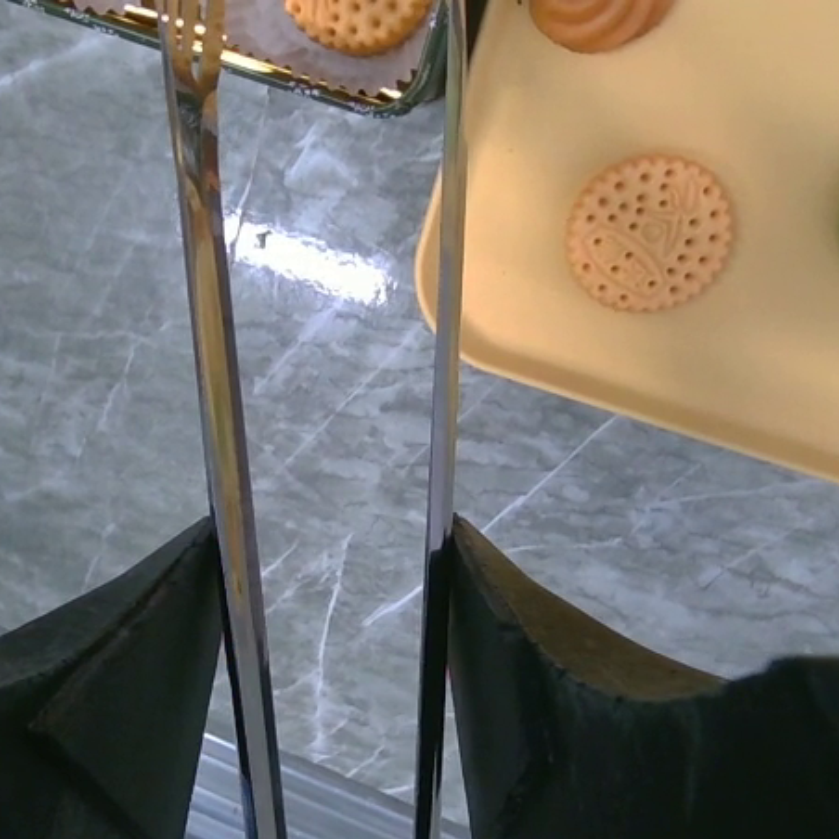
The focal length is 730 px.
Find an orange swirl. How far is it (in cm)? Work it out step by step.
Position in the image: (585, 26)
Edges: (539, 26), (654, 26)
Size in pixels = 654 - 539 = 115 px
True size ≈ 3.1 cm
Distance from the camera = focal length · true size / size in pixels = 730 · 3.1 / 115 = 19.7 cm
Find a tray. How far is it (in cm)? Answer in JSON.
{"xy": [795, 366], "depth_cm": 23.6}
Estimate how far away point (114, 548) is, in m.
0.350
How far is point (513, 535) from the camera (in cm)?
29.3
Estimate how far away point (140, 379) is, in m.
0.303
